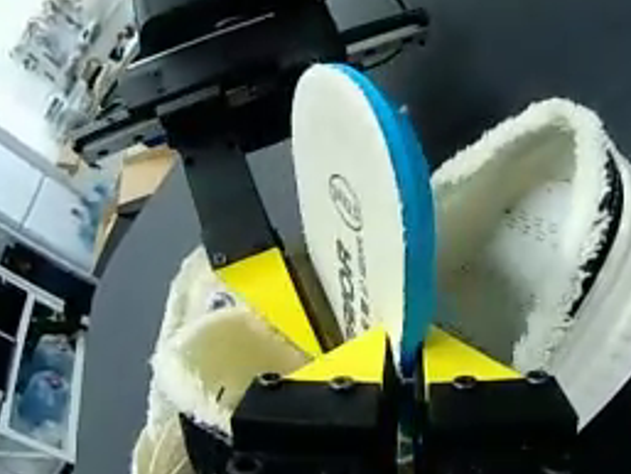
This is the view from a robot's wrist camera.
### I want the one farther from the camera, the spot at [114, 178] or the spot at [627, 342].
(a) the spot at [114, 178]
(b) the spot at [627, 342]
a

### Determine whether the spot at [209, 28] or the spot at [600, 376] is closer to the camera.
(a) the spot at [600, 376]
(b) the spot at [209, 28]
a

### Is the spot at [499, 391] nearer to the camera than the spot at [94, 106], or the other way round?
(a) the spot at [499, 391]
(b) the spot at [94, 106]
a

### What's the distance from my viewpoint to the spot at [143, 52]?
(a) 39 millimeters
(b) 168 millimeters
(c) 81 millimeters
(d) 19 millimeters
b

